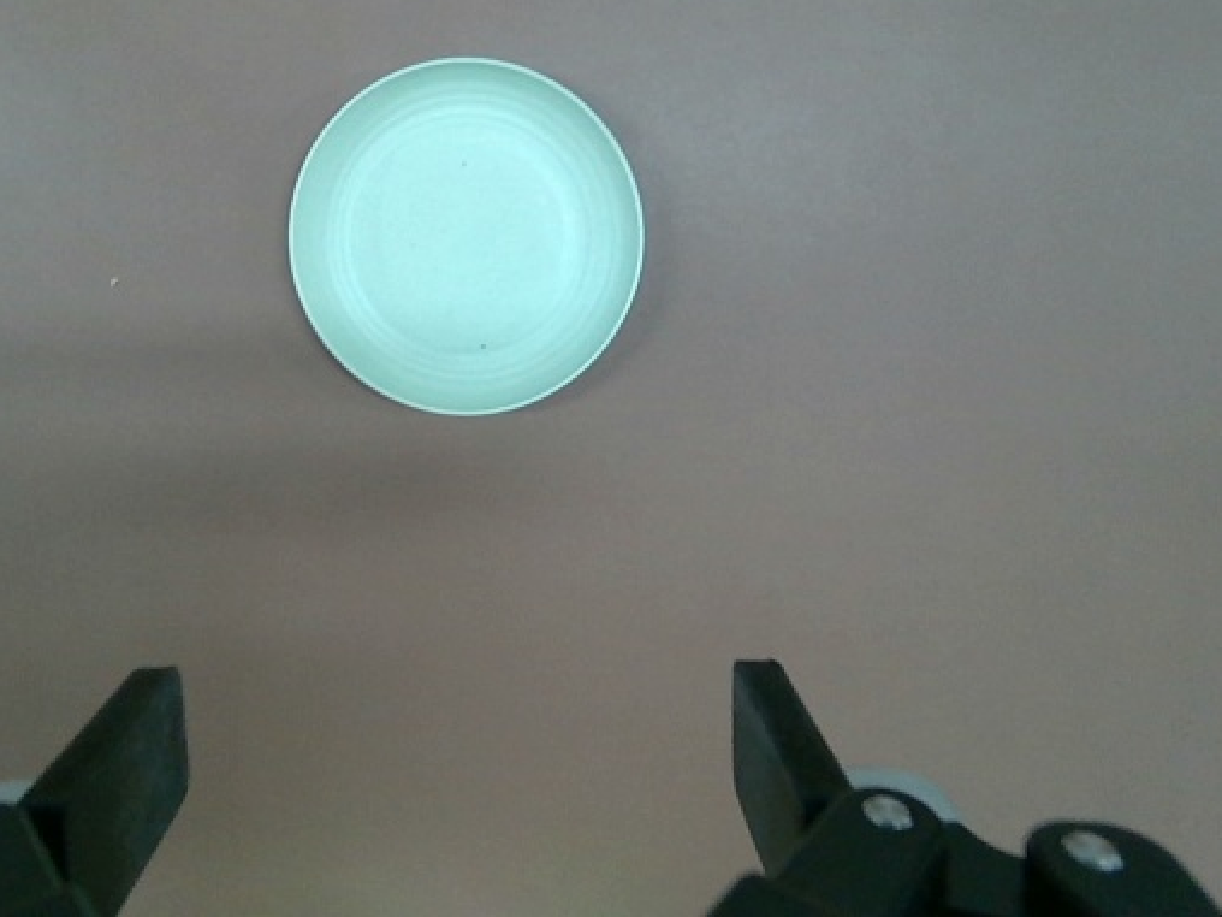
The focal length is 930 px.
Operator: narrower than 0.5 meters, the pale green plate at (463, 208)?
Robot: yes
